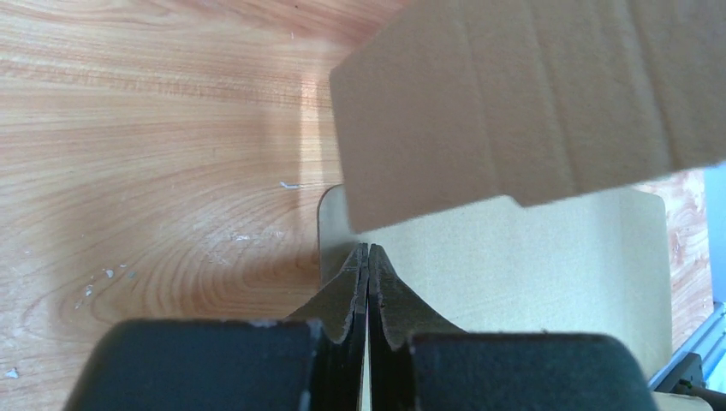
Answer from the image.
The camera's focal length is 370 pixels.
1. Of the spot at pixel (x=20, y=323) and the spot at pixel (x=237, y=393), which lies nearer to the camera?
the spot at pixel (x=237, y=393)
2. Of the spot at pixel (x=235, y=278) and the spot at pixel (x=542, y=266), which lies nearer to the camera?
the spot at pixel (x=235, y=278)
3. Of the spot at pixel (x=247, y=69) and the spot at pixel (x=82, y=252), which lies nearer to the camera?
the spot at pixel (x=82, y=252)
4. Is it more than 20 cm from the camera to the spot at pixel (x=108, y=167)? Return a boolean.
false
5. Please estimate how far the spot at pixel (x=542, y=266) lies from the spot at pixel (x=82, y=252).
23.5 cm
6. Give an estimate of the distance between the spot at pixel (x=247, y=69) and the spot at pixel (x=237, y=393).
12.3 cm
